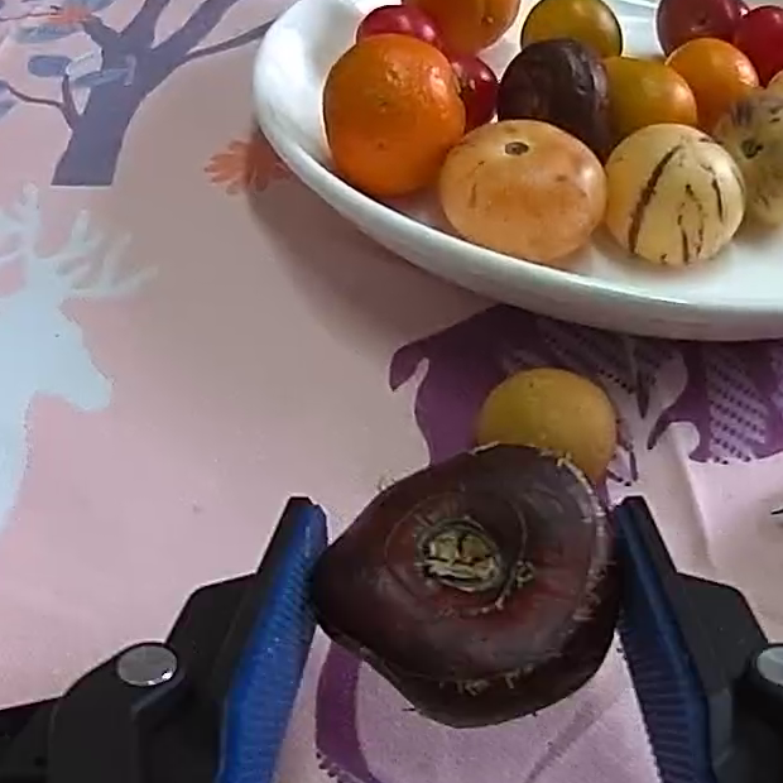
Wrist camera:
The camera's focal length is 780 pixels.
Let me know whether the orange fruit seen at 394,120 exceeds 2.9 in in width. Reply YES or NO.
NO

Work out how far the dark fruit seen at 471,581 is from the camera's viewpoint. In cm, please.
10.4

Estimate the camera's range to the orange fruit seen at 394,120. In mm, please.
199

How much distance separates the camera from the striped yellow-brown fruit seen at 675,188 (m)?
0.192

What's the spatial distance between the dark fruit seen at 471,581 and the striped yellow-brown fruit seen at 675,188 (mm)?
124

